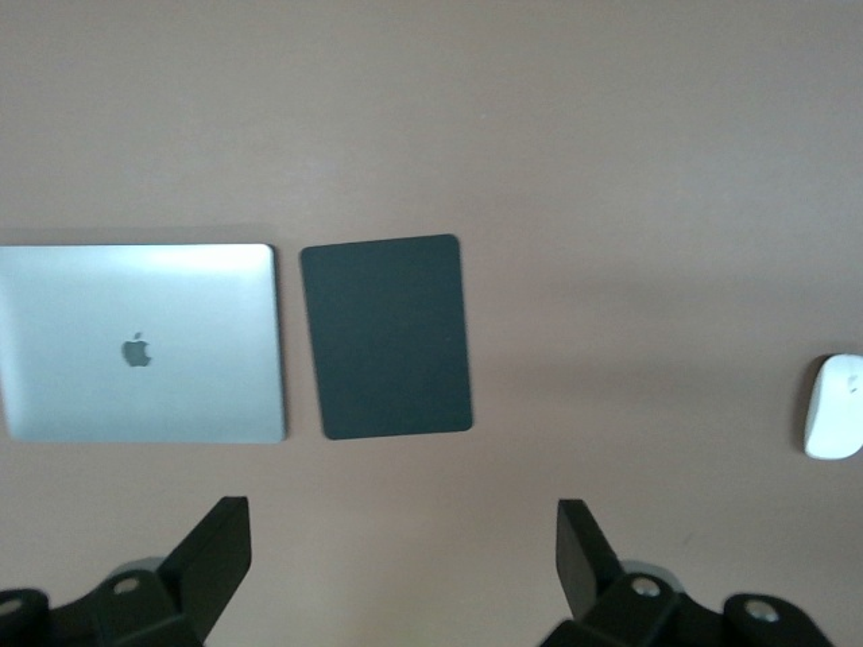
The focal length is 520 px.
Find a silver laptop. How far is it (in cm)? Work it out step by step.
Location: (132, 343)
Edges: (142, 245), (142, 441)
Span in the image = 441 - 245 = 196 px
Real span ≈ 21.3 cm
Depth = focal length · real span / span in the image = 520 · 21.3 / 196 = 56.5 cm
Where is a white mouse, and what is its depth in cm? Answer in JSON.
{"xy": [834, 421], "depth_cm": 53.1}
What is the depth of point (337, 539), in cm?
59.0
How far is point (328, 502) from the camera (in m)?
0.582
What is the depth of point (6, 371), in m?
0.558
